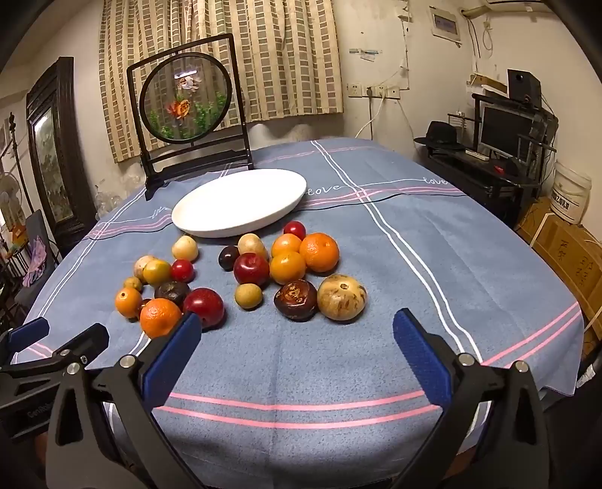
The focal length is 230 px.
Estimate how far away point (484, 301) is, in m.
0.18
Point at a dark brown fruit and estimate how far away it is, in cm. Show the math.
Position in the image: (295, 299)
Edges: (283, 315), (313, 285)
Size in pixels = sqrt((313 - 283)^2 + (315 - 285)^2) = 42 px
True size ≈ 3.9 cm
Distance = focal length * true size / size in pixels = 230 * 3.9 / 42 = 21.4 cm
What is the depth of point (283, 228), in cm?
34.9
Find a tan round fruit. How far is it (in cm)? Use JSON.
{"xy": [341, 296], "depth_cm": 19.1}
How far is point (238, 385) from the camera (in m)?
0.15
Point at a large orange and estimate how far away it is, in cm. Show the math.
Position in the image: (318, 250)
Edges: (305, 260), (335, 242)
Size in pixels = sqrt((335 - 305)^2 + (260 - 242)^2) = 35 px
True size ≈ 4.0 cm
Distance = focal length * true size / size in pixels = 230 * 4.0 / 35 = 26.3 cm
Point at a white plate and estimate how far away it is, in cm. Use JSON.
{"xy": [241, 202], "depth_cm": 43.8}
